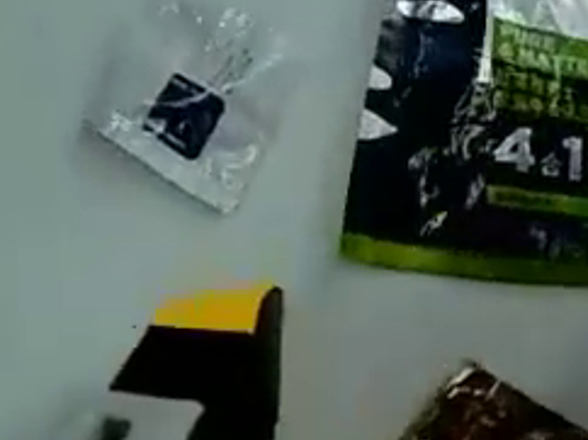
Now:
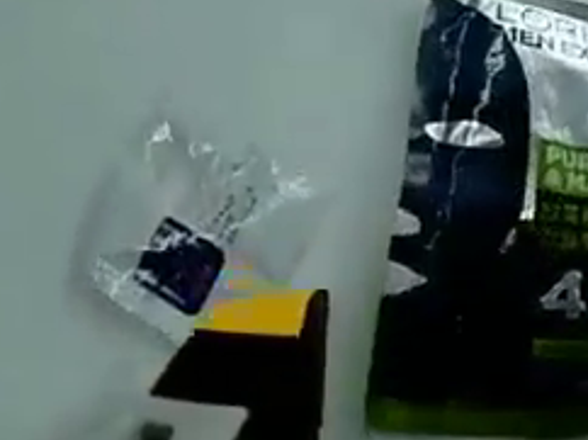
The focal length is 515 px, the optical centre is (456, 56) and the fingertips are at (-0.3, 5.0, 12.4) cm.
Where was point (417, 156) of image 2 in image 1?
[389, 26]
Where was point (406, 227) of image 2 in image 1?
[380, 83]
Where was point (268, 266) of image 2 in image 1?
[259, 111]
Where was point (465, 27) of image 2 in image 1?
out of view
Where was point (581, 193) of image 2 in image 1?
[530, 65]
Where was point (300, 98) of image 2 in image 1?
out of view
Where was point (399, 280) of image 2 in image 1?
[372, 128]
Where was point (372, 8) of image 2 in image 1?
out of view
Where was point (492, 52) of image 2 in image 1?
out of view
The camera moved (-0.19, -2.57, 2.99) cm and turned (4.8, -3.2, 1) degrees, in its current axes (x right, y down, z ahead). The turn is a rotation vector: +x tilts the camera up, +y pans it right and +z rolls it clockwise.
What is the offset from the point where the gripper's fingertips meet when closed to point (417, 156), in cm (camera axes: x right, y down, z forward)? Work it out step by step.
Same point in image 1: (389, 26)
Lens distortion: small
Corrected for the turn = (389, 26) rotated by (-4.8, 3.2, -1) degrees = (418, 70)
Disparity in y = 70 - 156 = -86 px
Pixels from centre = 70 - 56 = 14 px
Depth = (focal length × move down - pixels from centre × move ahead) / disparity = (515 × (-2.57) - 14 × 2.99) / (-86) = (-1323.55 - 41.86) / (-86) = -1365.41 / (-86) = 15.9 cm
Right of the camera = (x - centre x) × depth / focal length = (417 - 456) × 15.9 / 515 = -1.2 cm
Down from the camera = (y - centre y) × depth / focal length = (156 - 56) × 15.9 / 515 = 3.1 cm
From the fingertips = (right, down, depth) - fingertips = (-1.2, 3.1, 15.9) - (-0.3, 5.0, 12.4) = (-0.9, -1.9, 3.5) cm
Would closing now pinch that exact spot? no
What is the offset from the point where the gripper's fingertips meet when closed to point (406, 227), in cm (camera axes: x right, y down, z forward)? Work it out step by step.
Same point in image 1: (380, 83)
Lens distortion: small
Corrected for the turn = (380, 83) rotated by (-4.8, 3.2, -1) degrees = (410, 127)
Disparity in y = 127 - 227 = -100 px
Pixels from centre = 127 - 56 = 71 px
Depth = (focal length × move down - pixels from centre × move ahead) / disparity = (515 × (-2.57) - 71 × 2.99) / (-100) = (-1323.55 - 212.29) / (-100) = -1535.84 / (-100) = 15.4 cm
Right of the camera ≈ -1.5 cm
Down from the camera ≈ 5.3 cm
From the fingertips = (right, down, depth) - fingertips = (-1.5, 5.3, 15.4) - (-0.3, 5.0, 12.4) = (-1.2, 0.3, 3.0) cm
Would closing now pinch that exact spot? no
